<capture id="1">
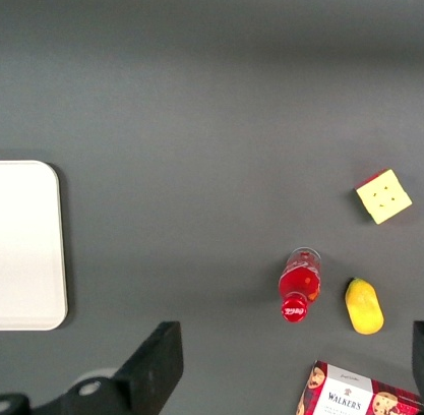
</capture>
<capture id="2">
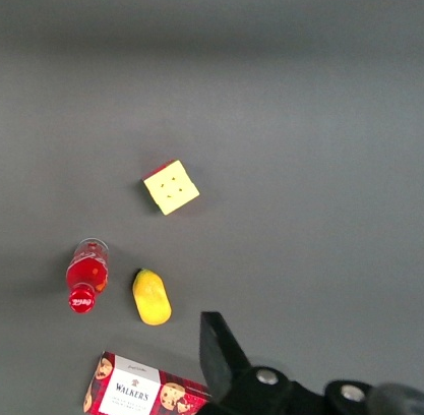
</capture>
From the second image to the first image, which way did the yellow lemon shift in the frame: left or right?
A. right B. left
A
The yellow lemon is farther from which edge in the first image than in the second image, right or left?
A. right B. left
B
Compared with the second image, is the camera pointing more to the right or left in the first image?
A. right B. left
B
